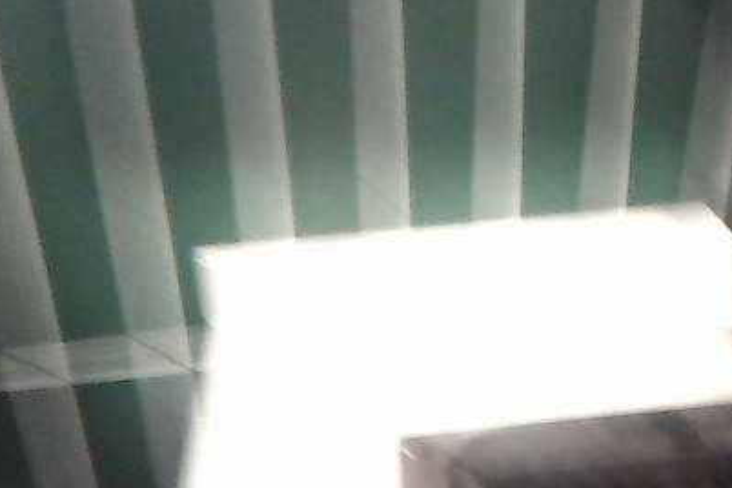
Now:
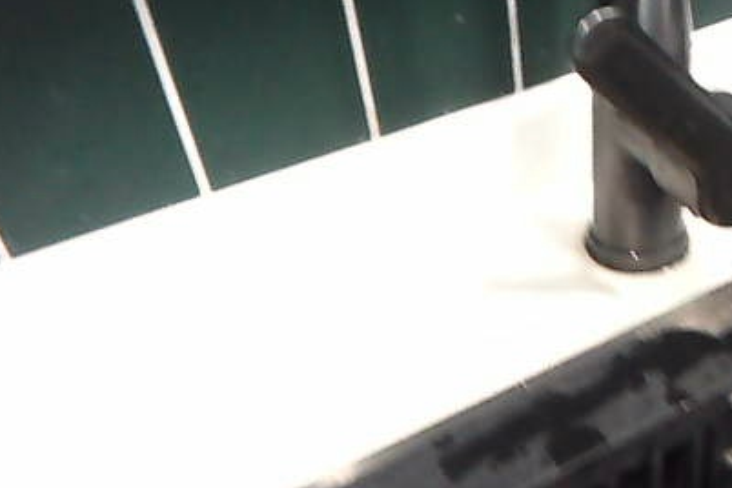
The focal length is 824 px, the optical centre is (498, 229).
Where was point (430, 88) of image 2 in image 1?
[631, 200]
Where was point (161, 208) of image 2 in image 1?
[459, 236]
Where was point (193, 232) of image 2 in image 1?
[473, 253]
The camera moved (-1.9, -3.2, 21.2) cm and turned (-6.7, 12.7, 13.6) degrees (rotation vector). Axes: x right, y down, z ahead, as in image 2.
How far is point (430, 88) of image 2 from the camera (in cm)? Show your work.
Same point in image 1: (631, 200)
Lens distortion: small
Without the rotation = (631, 200) rotated by (6.7, -12.7, -13.6) degrees = (427, 95)
Disparity in y = 95 - 88 = 7 px, too small to triangulate
Estimated depth ≈ 37.9 cm
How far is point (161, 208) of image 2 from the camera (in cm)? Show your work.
Same point in image 1: (459, 236)
Lens distortion: small
Without the rotation = (459, 236) rotated by (6.7, -12.7, -13.6) degrees = (263, 170)
Disparity in x = 263 - 161 = 102 px
Pixels from centre = 263 - 498 = -235 px
Depth = (focal length · move right - pixels from centre · move ahead) / disparity = (824 · (-1.9) - (-235) · 21.2) / 102 = (-1565.6 - (-4982)) / 102 = 3416.4 / 102 = 33.5 cm
